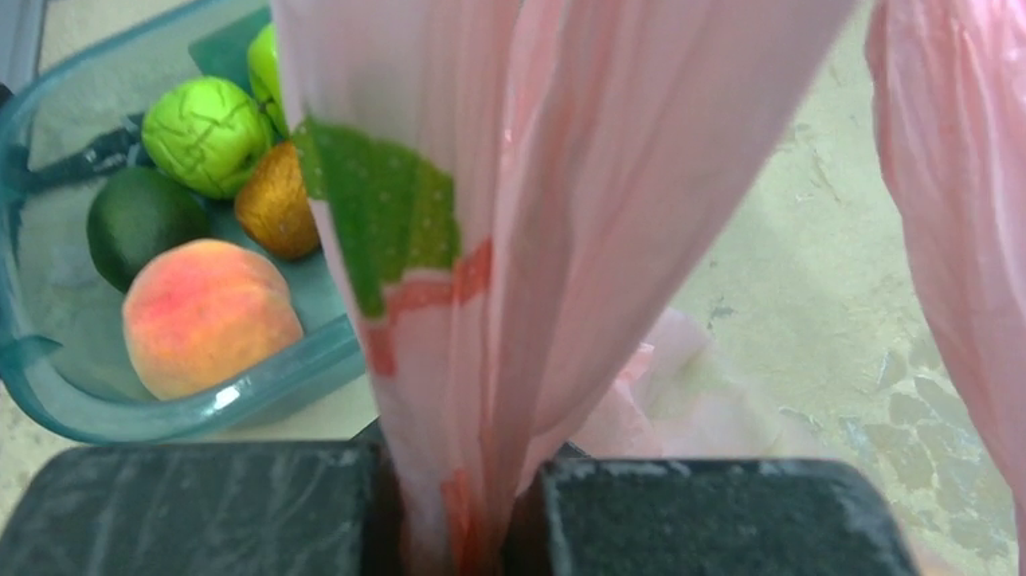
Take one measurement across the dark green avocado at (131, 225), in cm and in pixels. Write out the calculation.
True size: about 5.6 cm
Opposite edges: (90, 251), (188, 190)
Apparent size = sqrt((188 - 90)^2 + (251 - 190)^2) = 115 px
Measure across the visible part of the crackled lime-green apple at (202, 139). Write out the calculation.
True size: about 6.3 cm
Opposite edges: (171, 178), (242, 90)
Apparent size = sqrt((242 - 171)^2 + (178 - 90)^2) = 113 px
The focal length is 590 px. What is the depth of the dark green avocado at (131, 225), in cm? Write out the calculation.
Depth = focal length * true size / apparent size = 590 * 5.6 / 115 = 28.7 cm
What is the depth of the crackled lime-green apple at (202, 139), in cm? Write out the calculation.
Depth = focal length * true size / apparent size = 590 * 6.3 / 113 = 32.9 cm
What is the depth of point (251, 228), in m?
0.303
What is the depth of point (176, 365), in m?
0.234
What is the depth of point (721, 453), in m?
0.254
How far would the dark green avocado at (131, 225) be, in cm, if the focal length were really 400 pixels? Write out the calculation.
Depth = focal length * true size / apparent size = 400 * 5.6 / 115 = 19.5 cm
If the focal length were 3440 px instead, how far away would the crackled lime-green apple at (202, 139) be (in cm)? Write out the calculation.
Depth = focal length * true size / apparent size = 3440 * 6.3 / 113 = 191.8 cm
